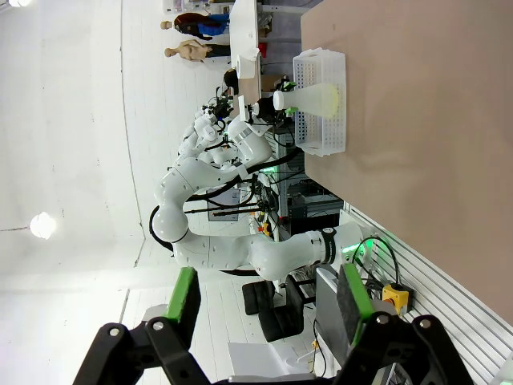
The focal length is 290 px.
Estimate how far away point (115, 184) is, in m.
4.81
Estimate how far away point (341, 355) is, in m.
1.05
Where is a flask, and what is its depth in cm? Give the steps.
Location: (318, 98)
Edge pixels: (273, 101), (339, 101)
Apparent size = 339 − 273 = 66 px
Real size ≈ 17.6 cm
Distance = focal length × real size / apparent size = 290 × 17.6 / 66 = 77.3 cm
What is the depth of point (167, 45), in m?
4.03
